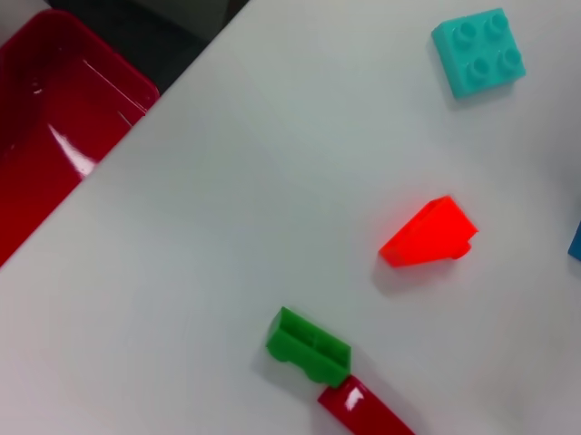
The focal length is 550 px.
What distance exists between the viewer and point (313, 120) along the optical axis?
225mm

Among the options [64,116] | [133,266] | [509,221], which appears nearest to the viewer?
[133,266]

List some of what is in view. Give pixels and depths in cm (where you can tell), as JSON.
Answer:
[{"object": "green block", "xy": [310, 346], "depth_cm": 19.7}, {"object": "dark red block", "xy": [364, 412], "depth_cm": 20.4}, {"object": "red container", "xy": [55, 117]}]

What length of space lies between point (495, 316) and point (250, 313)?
103 millimetres

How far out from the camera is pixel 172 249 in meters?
0.205

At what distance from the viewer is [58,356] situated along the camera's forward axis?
191 mm

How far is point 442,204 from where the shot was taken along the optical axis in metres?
0.217

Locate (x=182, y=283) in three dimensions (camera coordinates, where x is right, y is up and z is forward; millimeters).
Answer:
(-42, -23, 204)

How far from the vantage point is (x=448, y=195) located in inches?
9.19

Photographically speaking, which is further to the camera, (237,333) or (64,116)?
(64,116)

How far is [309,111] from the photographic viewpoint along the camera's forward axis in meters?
0.225

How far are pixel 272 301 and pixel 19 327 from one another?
8.8 centimetres

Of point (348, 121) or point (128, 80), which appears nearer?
point (348, 121)

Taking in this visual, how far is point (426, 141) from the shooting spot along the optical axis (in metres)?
0.234

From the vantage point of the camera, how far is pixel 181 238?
20.6cm

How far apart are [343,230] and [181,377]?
8.3 centimetres

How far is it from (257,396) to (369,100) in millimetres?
127

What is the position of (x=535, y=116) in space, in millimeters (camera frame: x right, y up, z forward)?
(107, 47, 247)
